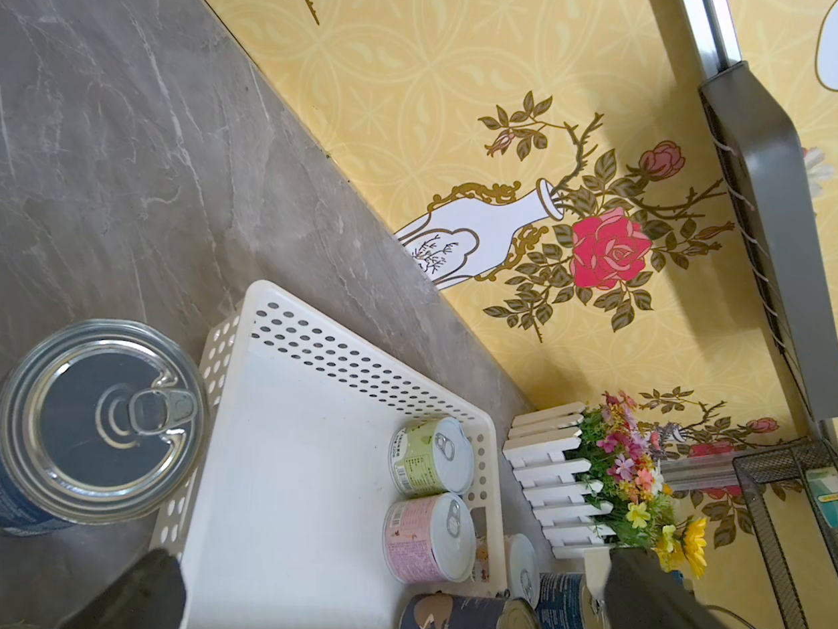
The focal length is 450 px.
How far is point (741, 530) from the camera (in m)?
0.796
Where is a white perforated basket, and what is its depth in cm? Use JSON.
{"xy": [318, 322], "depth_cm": 38.3}
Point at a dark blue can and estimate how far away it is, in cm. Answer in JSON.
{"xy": [77, 425], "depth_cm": 19.1}
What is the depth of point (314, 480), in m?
0.405
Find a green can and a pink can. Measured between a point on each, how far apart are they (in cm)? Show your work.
Green can: at (427, 457), depth ≈ 46.5 cm
Pink can: at (427, 537), depth ≈ 42.6 cm
Difference across the image ≈ 6.0 cm
Depth difference = 46.5 − 42.6 = 3.9 cm
Straight-line distance = √(difference across the image² + depth difference²) = √(6.0² + 3.9²) = 7.2 cm
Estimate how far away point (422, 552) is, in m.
0.425
